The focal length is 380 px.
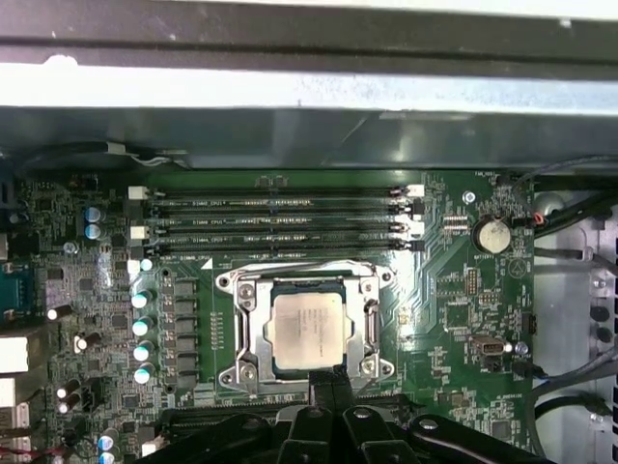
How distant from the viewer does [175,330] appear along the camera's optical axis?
0.210 metres

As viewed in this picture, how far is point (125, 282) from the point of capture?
0.693ft

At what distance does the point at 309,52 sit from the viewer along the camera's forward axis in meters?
0.070

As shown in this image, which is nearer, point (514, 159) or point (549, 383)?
point (514, 159)

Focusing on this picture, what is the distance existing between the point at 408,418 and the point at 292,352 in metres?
0.075

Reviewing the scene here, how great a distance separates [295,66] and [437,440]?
0.317 feet

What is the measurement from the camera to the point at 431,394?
0.234 meters

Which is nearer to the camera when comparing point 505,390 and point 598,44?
point 598,44

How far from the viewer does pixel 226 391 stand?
21.9 cm

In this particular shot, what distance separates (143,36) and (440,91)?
0.055 meters

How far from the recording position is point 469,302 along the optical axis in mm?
234

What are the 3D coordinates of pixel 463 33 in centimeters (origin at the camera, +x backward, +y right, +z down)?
(-7.2, 3.0, -3.9)

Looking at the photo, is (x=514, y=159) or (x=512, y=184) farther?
(x=512, y=184)

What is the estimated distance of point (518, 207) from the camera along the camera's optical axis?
23.6 centimetres

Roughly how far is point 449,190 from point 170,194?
0.162 meters

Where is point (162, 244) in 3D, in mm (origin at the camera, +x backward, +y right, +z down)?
(-208, -78, 4)

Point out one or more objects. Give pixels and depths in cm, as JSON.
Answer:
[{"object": "pale silvery square cpu", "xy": [307, 330], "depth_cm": 21.5}, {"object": "silvery frame-shaped cpu cover", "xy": [369, 328], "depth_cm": 22.1}]

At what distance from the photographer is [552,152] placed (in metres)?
0.176
